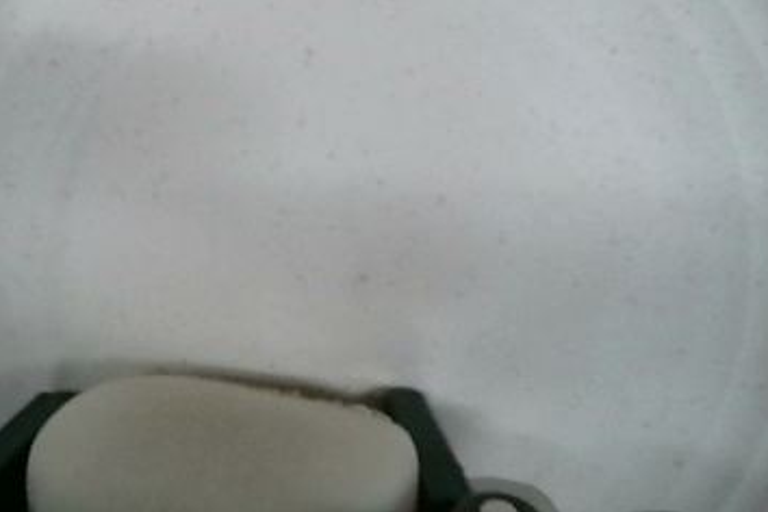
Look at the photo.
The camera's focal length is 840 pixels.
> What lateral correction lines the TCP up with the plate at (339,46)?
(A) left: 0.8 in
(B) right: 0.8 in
(B) right: 0.8 in
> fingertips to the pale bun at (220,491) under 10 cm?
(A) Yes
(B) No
(A) Yes
